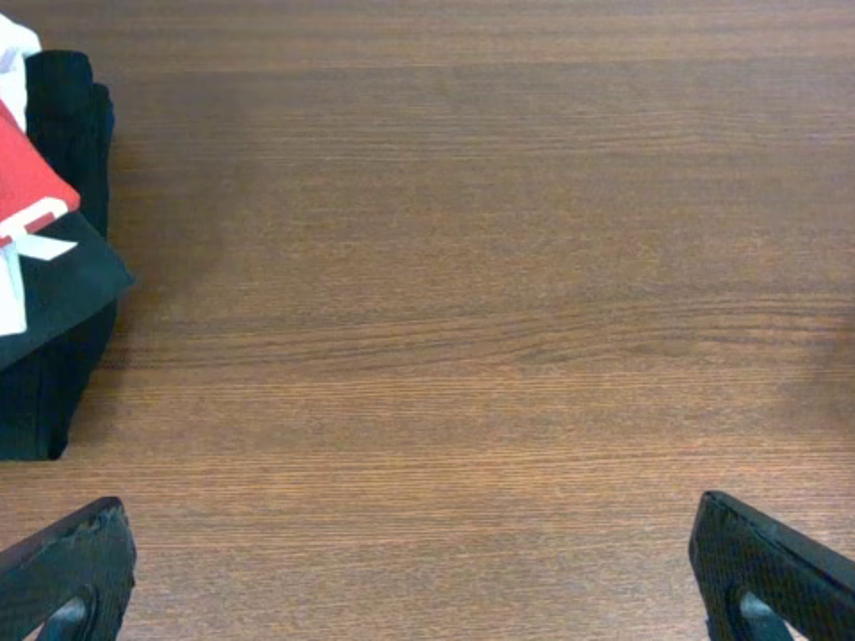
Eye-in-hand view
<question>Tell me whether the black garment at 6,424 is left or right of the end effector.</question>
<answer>left</answer>
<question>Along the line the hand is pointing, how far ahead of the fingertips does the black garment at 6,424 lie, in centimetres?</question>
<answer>around 17.6 centimetres</answer>
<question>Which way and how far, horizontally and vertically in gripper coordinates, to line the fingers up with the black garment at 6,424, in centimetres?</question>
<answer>left: 21.7 centimetres, down: 11.0 centimetres</answer>
